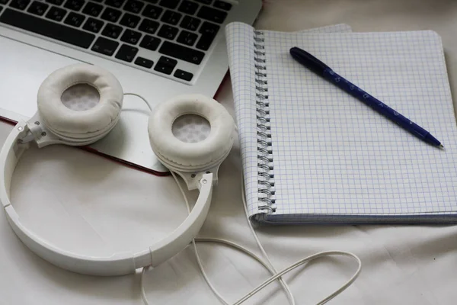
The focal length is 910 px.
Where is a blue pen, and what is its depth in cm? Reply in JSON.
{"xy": [362, 95], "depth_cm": 71.5}
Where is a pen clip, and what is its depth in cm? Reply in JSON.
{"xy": [308, 60], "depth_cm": 73.3}
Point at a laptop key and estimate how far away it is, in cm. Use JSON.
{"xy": [181, 52], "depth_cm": 73.2}
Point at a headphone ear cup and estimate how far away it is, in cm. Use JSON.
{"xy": [190, 150], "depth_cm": 65.1}
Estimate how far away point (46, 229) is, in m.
0.659
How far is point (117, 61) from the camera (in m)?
0.733
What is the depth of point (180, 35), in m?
0.741
